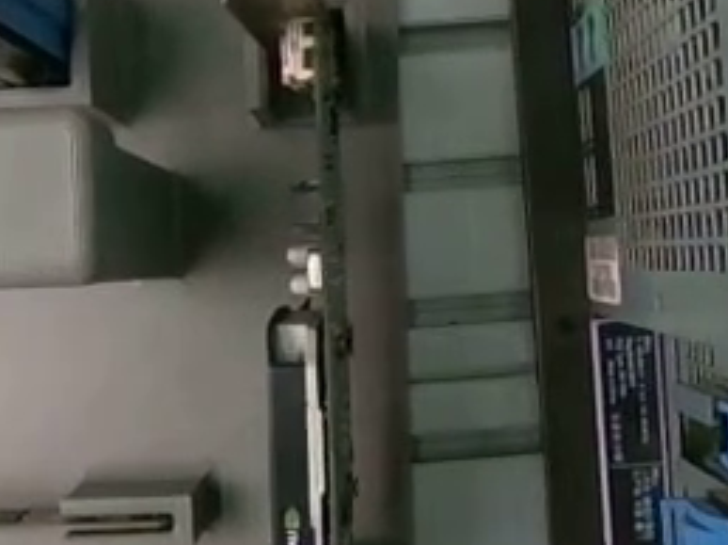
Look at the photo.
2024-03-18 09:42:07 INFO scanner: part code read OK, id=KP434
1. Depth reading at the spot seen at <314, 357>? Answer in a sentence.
It's about 9.6 in away.
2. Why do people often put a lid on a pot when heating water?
The lid traps heat and steam, so the water boils faster and uses less energy.
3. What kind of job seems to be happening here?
It looks like electronic hardware is being handled or assembled, though the exact step isn't clear.
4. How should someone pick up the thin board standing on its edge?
Hold it gently by its edges and avoid pressing on the small parts attached to it.
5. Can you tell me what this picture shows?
A blurry close view shows a thin board with small white parts seen edge-on against a grey surface, beside a ribbed grey strip and a perforated metal panel with dark labels.
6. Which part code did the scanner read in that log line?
KP434
